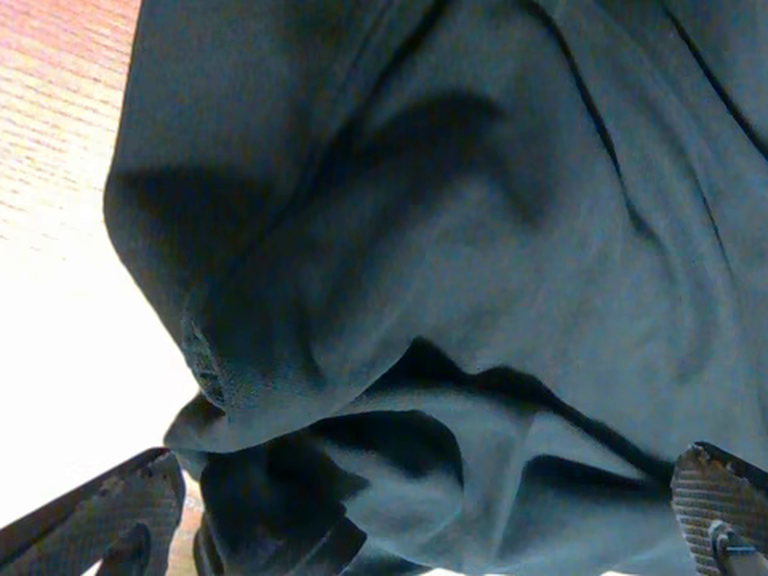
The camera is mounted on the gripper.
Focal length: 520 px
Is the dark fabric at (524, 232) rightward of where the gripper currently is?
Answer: Yes.
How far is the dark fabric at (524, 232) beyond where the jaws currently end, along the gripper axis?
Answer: 10.5 centimetres.
